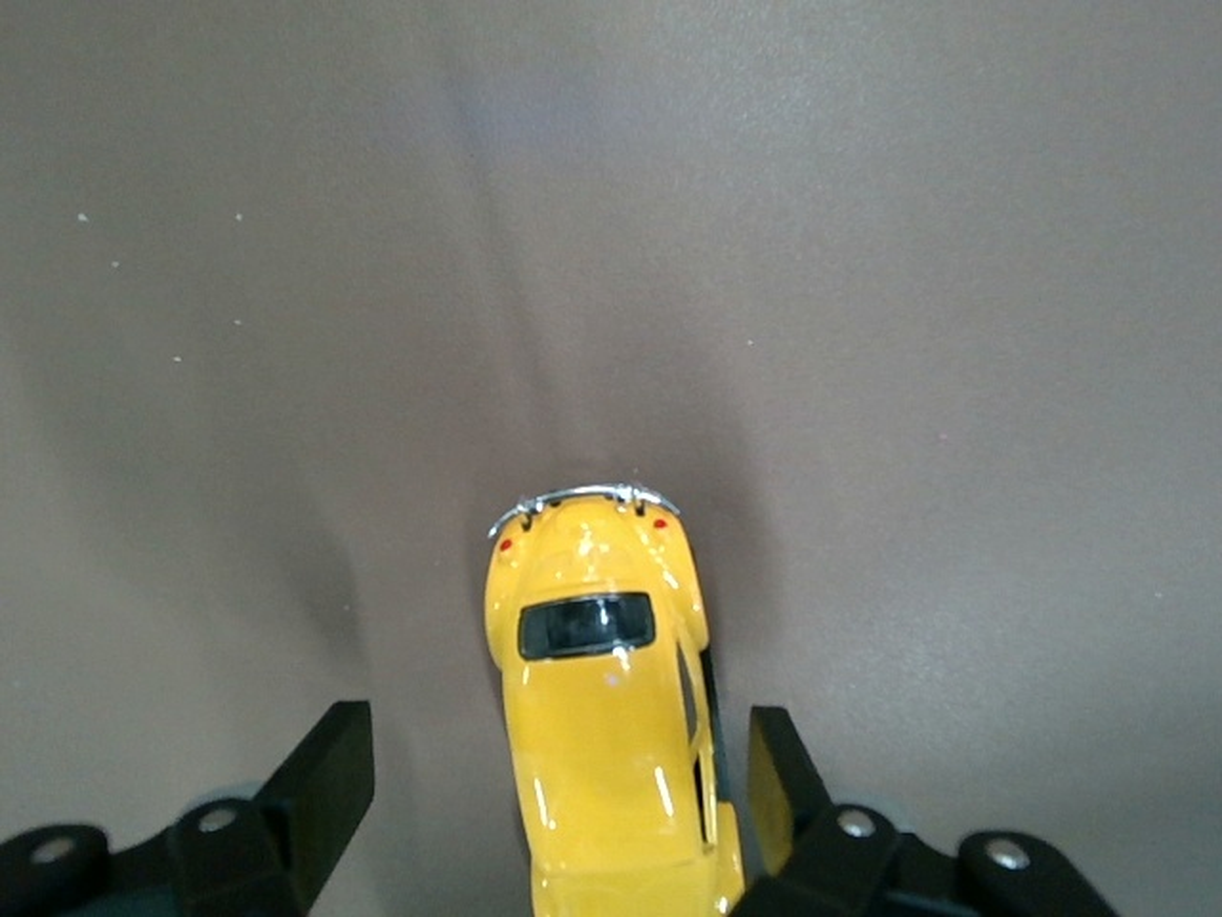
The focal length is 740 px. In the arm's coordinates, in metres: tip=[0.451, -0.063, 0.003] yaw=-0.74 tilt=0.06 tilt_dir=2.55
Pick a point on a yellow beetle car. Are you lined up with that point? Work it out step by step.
Yellow beetle car: pixel (596, 625)
Spot straight below the gripper: (566, 730)
Offset right in the image ≈ 0.008 m
Offset up in the image ≈ 0.029 m
Image right, in the arm's axes = (cos(yaw), sin(yaw)) = (cos(-0.74), sin(-0.74)) = (0.738, -0.674)
Image up, in the arm's axes = (-sin(yaw), cos(yaw)) = (0.674, 0.738)
Move = offset right × image right + offset up × image up = 0.008 × (0.738, -0.674) + 0.029 × (0.674, 0.738) = (0.025, 0.016) m
Goal = tip + move = (0.451, -0.063) + (0.025, 0.016) = (0.476, -0.047) m
Distance to move = √(0.025² + 0.016²) = 0.030 m
Lined up (within 0.02 m)? 0.030 ≥ 0.02, so no
